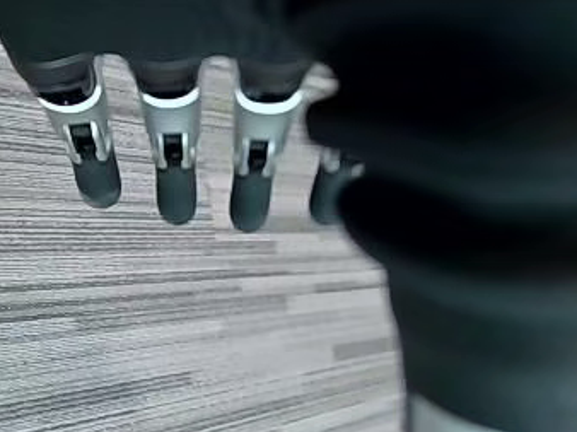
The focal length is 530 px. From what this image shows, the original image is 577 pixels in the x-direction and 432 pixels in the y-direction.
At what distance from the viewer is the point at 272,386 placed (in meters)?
0.819

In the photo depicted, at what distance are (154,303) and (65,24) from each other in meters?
0.663

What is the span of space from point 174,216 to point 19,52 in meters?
0.096

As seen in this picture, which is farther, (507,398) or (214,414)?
(214,414)

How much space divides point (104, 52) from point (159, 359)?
0.665 metres

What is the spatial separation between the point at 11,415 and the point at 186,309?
0.880 feet

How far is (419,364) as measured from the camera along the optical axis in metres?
0.077

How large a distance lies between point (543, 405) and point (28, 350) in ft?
2.056

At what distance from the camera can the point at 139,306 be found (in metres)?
0.695

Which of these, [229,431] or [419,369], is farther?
[229,431]

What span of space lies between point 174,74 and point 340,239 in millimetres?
906

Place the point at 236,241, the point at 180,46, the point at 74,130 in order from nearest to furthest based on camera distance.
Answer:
the point at 180,46, the point at 74,130, the point at 236,241

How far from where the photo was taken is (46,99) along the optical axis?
0.129 meters

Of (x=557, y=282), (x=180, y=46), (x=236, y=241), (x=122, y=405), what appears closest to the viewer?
(x=557, y=282)

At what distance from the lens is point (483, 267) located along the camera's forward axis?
0.206 ft

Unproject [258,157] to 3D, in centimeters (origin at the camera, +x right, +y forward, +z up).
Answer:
(-0.8, 14.6, 1.5)

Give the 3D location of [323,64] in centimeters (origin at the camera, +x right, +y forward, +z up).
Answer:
(0.4, 7.1, 1.8)

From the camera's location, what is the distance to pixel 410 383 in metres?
0.080

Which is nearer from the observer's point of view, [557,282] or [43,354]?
[557,282]

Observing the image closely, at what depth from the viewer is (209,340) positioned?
75.9 cm

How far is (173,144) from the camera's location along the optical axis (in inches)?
6.20

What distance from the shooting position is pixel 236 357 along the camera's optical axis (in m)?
0.784

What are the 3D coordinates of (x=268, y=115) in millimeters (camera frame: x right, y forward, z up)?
(-5, 126, 22)
